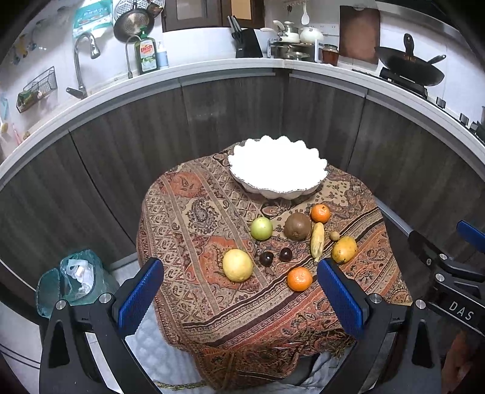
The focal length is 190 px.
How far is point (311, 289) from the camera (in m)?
0.31
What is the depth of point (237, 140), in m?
0.76
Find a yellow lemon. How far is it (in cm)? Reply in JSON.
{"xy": [237, 265], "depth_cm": 30.9}
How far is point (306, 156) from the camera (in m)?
0.56
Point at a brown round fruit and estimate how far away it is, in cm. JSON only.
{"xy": [297, 226], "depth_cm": 36.9}
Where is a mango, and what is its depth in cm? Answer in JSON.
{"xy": [344, 249], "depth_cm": 33.0}
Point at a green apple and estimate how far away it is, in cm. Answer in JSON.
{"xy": [262, 228], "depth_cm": 38.0}
